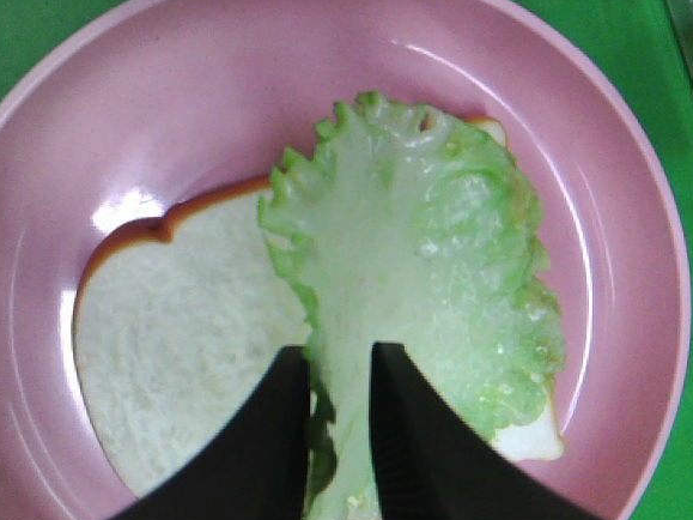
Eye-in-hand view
what depth is the bread at (183, 354) at
6.3 inches

Please report the distance between the lens and the lettuce at (424, 268).
5.8 inches

What's the camera depth reading for pixel (22, 138)?
5.6 inches

whats closer to the camera pixel (309, 412) or pixel (479, 92)
Pixel (309, 412)

For this image, is the camera closer to pixel (438, 344) or not, when compared with pixel (613, 37)? (Y/N)
Y

Work out how far pixel (536, 395) is from the camera's viewpoint.
6.7 inches

